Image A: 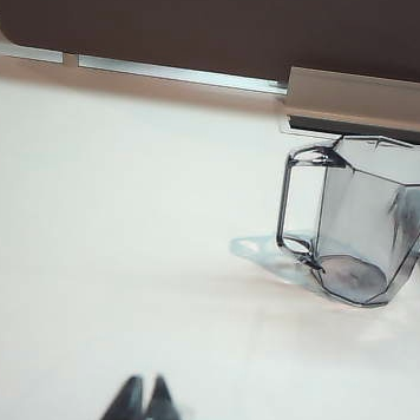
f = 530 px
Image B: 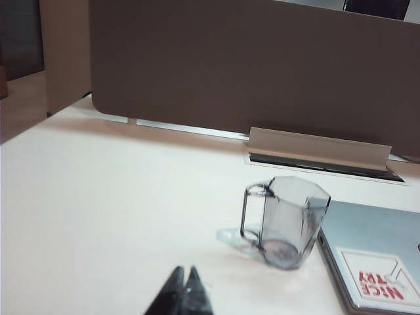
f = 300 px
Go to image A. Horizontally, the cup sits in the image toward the right.
